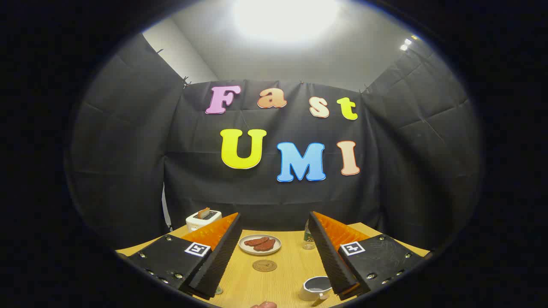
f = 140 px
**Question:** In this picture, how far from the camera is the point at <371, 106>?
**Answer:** About 100.3 centimeters.

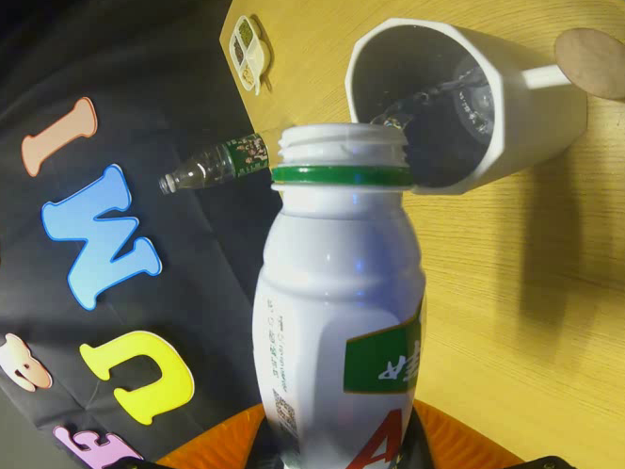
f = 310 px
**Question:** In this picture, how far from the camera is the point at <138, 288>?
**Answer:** About 70.1 centimeters.

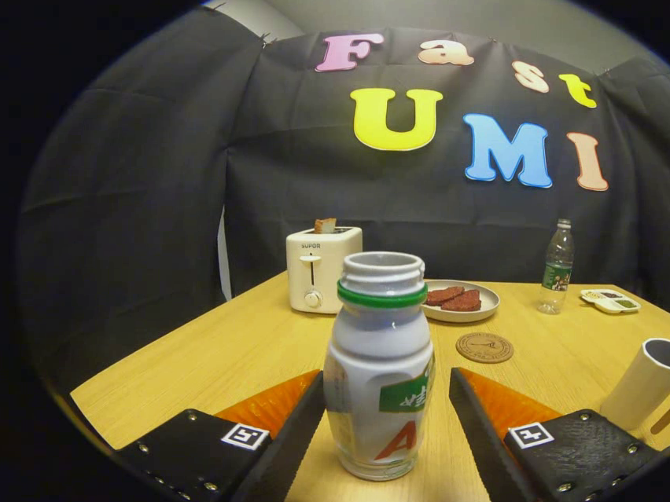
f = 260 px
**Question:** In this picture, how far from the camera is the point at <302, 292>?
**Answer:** About 44.5 centimeters.

